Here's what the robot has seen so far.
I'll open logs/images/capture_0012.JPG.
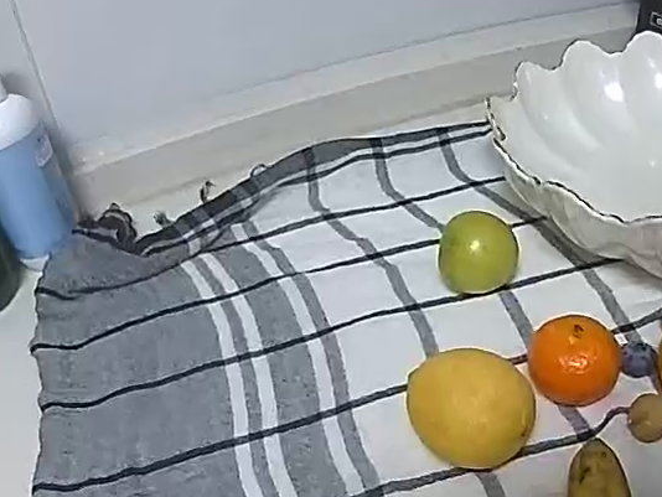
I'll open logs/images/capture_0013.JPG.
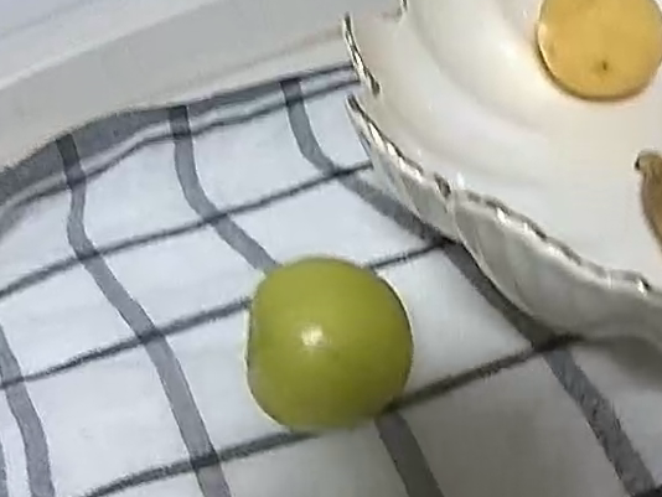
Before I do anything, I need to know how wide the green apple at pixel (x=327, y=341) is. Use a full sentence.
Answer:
To fit around the green apple at pixel (x=327, y=341), the fingers should spread 4.5 centimeters.
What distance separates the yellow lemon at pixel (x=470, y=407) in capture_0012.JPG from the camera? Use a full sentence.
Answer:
The camera is separated from the yellow lemon at pixel (x=470, y=407) in capture_0012.JPG by 33.6 centimeters.
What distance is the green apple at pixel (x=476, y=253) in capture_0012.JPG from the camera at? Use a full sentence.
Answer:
Along the camera's viewing axis, the green apple at pixel (x=476, y=253) in capture_0012.JPG is 43.6 centimeters out.
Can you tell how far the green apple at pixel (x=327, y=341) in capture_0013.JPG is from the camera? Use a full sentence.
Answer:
The green apple at pixel (x=327, y=341) in capture_0013.JPG has a depth from the camera of 19.5 centimeters.
